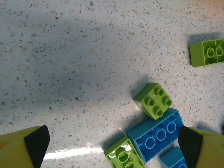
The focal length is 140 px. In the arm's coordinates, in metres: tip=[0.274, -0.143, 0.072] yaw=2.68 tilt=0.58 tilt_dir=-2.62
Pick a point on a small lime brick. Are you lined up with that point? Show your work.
Small lime brick: pixel (154, 101)
Going straight down, the gripper lands at: (95, 114)
Gap right in the picture ≈ 0.061 m
Gap up in the picture ≈ 0.015 m
Picture right, in the arm's axes = (cos(yaw), sin(yaw)) = (cos(2.68), sin(2.68)) = (-0.895, 0.445)
Picture up, in the arm's axes = (-sin(yaw), cos(yaw)) = (-0.445, -0.895)
Move = gap right × picture right + gap up × picture up = 0.061 × (-0.895, 0.445) + 0.015 × (-0.445, -0.895) = (-0.061, 0.014) m
New position = tip + move = (0.274, -0.143) + (-0.061, 0.014) = (0.213, -0.129) m
Length of the move = √((-0.061)² + 0.014²) = 0.063 m
Lined up (within 0.02 m)? 0.063 ≥ 0.02, so no
